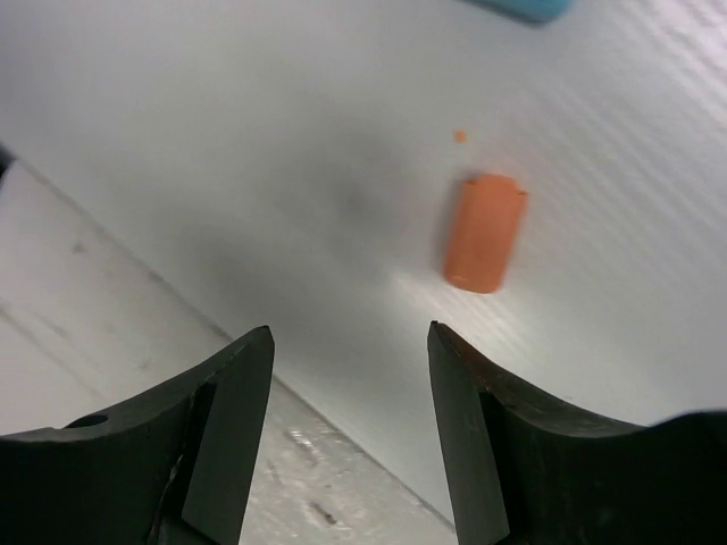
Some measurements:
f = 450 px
Laterally, the orange cap @ (x=491, y=210) lies away from the gripper tips by 0.050 metres to the right.
Projected onto the approach axis, the distance from the fingertips to the orange cap @ (x=491, y=210) comes to 0.038 metres.
